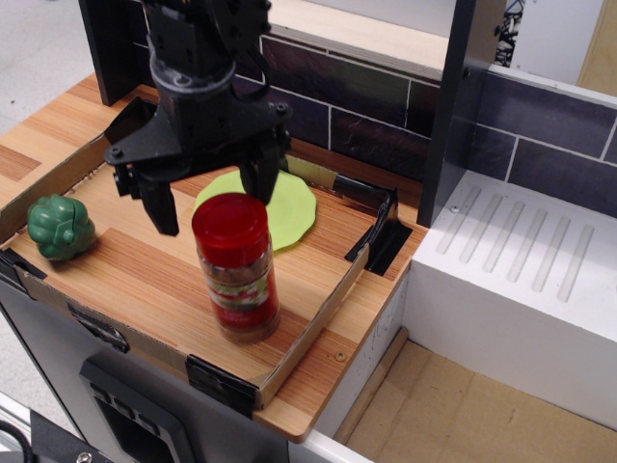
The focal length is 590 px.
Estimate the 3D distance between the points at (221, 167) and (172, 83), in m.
0.075
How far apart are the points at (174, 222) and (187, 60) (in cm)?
10.9
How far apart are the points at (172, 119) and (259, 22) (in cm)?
6.8
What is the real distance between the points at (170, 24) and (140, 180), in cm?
9.0
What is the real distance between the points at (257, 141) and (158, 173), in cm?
5.7
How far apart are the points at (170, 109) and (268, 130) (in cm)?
5.9
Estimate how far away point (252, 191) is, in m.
0.365
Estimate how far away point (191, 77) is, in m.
0.265
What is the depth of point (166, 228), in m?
0.339
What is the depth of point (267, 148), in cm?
32.6
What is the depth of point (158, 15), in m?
0.248
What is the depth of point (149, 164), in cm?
30.9
